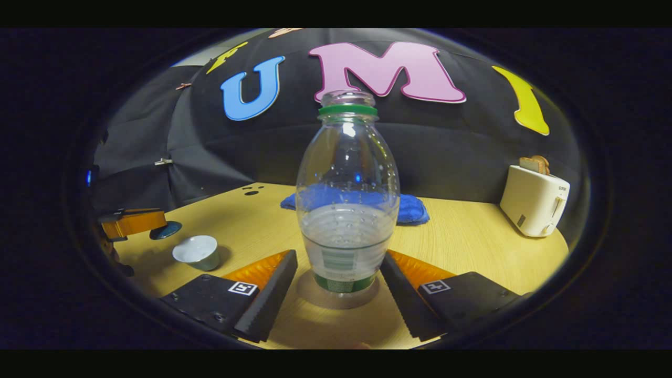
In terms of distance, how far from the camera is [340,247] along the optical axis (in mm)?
104

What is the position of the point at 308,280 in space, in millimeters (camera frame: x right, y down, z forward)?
(-28, 103, 192)

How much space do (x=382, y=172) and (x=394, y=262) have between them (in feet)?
0.25

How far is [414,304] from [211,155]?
835mm

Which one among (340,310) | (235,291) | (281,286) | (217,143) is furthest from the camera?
(217,143)

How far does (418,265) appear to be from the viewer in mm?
108

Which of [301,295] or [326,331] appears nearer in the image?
[326,331]

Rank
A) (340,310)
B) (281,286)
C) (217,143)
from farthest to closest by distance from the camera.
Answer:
(217,143) → (340,310) → (281,286)

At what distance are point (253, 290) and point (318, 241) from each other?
0.05m

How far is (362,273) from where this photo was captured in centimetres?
11.8

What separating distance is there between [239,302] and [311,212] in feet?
0.24

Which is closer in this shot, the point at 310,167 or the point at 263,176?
the point at 310,167

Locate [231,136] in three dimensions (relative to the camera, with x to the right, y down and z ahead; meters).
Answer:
(-0.419, -0.327, 0.581)

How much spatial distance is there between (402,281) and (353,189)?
7.2 centimetres

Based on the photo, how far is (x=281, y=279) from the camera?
102 millimetres

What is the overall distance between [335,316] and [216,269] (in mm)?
183

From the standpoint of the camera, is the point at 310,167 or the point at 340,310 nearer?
the point at 310,167

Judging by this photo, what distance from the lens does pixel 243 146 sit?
1.993 ft

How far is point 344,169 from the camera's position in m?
0.09

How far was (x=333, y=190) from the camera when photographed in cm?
9.6

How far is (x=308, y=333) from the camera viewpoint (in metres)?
0.12

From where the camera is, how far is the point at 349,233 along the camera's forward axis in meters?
0.10

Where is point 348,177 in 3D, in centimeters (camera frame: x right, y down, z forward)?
(0.9, -1.8, 9.3)
